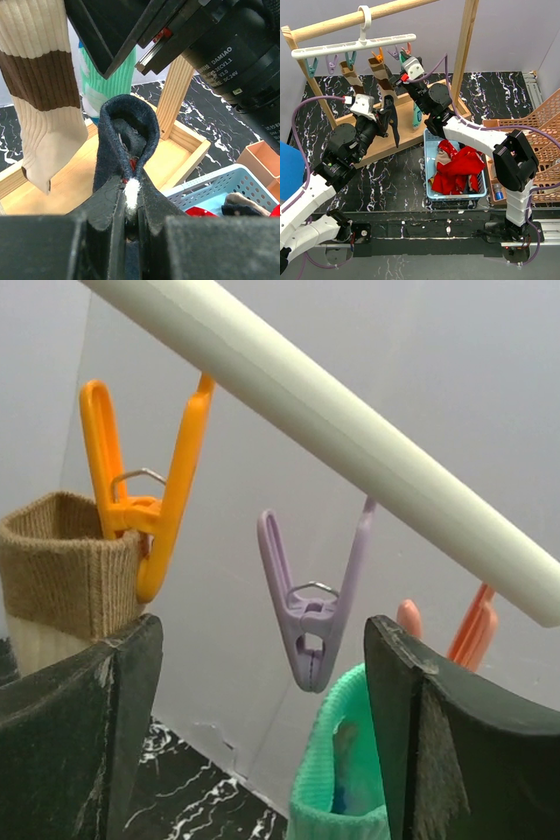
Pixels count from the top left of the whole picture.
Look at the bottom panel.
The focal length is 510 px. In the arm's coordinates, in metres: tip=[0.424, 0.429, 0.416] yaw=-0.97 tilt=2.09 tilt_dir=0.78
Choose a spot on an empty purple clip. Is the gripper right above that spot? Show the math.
Empty purple clip: pixel (307, 612)
Spot straight below the gripper: (260, 625)
Error right in the image ≈ 0.013 m
Error up in the image ≈ 0.002 m
Image right, in the arm's axes = (cos(yaw), sin(yaw)) = (cos(-0.97), sin(-0.97)) = (0.565, -0.825)
Image up, in the arm's axes = (-sin(yaw), cos(yaw)) = (0.825, 0.565)
Move = error right * image right + error up * image up = 0.013 * (0.565, -0.825) + 0.002 * (0.825, 0.565) = (0.009, -0.010) m
Goal = tip + move = (0.424, 0.429) + (0.009, -0.010) = (0.433, 0.419) m
Distance to move = sqrt(0.009^2 + (-0.010)^2) = 0.013 m
Lined up (within 0.02 m)? 0.013 < 0.02, so yes
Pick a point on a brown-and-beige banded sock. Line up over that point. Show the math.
Brown-and-beige banded sock: pixel (57, 577)
Spot straight below the gripper: (260, 625)
Error right in the image ≈ -0.052 m
Error up in the image ≈ -0.020 m (as if seen from straight overhead; perspective puts the point's pixel above the landing spot)
Image right, in the arm's axes = (cos(yaw), sin(yaw)) = (cos(-0.97), sin(-0.97)) = (0.565, -0.825)
Image up, in the arm's axes = (-sin(yaw), cos(yaw)) = (0.825, 0.565)
Move = error right * image right + error up * image up = -0.052 * (0.565, -0.825) + (-0.020) * (0.825, 0.565) = (-0.046, 0.032) m
Goal = tip + move = (0.424, 0.429) + (-0.046, 0.032) = (0.378, 0.461) m
Distance to move = sqrt((-0.046)^2 + 0.032^2) = 0.056 m
Already lined up (within 0.02 m)? 0.056 >= 0.02, so no
